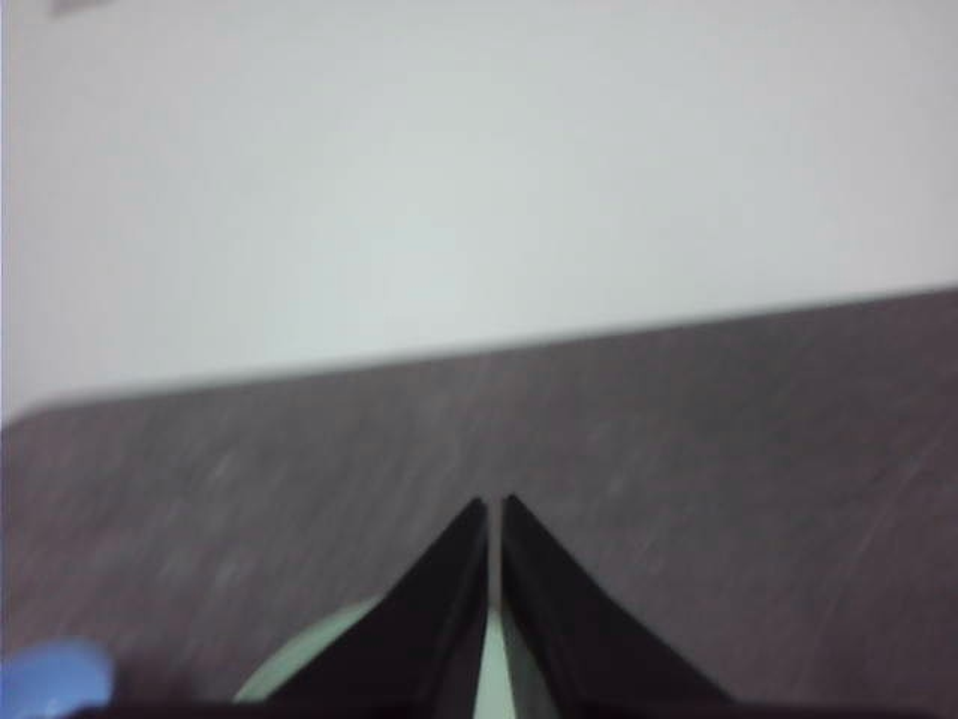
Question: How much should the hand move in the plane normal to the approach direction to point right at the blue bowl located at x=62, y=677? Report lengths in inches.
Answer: Left: 10.6 inches; down: 10.6 inches.

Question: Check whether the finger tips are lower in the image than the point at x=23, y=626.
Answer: No.

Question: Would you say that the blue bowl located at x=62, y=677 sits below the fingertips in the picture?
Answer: Yes.

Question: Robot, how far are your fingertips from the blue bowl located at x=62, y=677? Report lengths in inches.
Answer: Roughly 17.3 inches.

